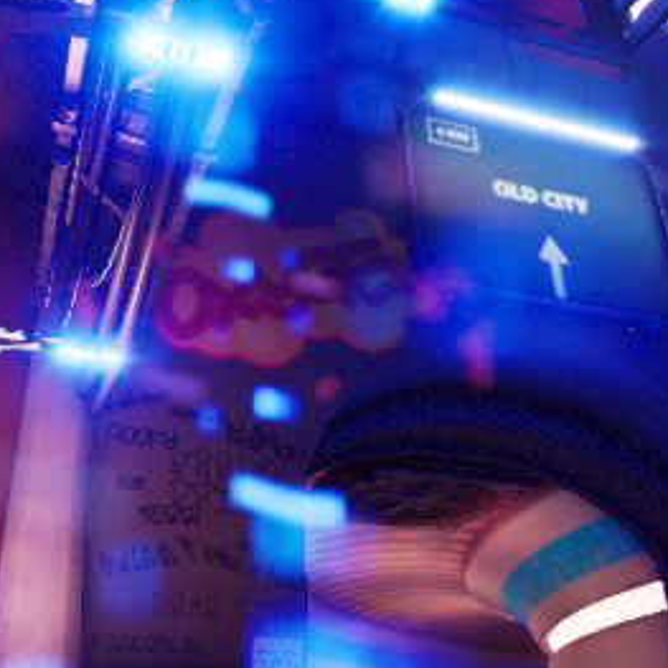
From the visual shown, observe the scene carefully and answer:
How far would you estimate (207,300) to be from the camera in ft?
56.2

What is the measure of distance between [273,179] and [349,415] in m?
6.06

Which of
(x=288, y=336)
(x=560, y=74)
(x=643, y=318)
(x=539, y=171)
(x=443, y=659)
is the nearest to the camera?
(x=288, y=336)

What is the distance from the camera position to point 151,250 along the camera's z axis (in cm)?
899

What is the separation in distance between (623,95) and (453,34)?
21.3 feet

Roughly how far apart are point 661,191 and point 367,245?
1000 cm

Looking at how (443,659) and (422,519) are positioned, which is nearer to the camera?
(422,519)

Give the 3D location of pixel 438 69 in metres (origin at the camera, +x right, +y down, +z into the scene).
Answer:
(3.20, -8.48, 26.41)

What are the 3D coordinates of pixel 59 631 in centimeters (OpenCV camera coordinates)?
(-356, 381, 1017)

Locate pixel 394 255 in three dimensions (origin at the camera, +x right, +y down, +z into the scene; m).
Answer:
(1.36, -1.91, 19.74)

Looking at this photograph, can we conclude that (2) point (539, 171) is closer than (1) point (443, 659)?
Yes

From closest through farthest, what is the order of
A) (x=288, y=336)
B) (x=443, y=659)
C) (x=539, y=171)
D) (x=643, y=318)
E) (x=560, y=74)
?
1. (x=288, y=336)
2. (x=643, y=318)
3. (x=539, y=171)
4. (x=560, y=74)
5. (x=443, y=659)

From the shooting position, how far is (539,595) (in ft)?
107

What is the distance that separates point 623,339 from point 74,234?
46.1 ft

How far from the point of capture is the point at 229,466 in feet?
51.3

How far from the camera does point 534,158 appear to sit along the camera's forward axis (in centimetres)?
2233

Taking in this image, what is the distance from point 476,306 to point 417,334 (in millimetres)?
1574

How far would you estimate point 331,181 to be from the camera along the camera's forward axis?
790 inches

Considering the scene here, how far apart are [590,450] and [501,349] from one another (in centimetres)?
512

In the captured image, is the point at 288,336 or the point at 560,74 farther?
the point at 560,74

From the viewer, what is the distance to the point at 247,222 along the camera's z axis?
18.5 m

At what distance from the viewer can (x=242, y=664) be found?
1406 centimetres

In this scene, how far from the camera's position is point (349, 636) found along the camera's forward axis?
48.7m
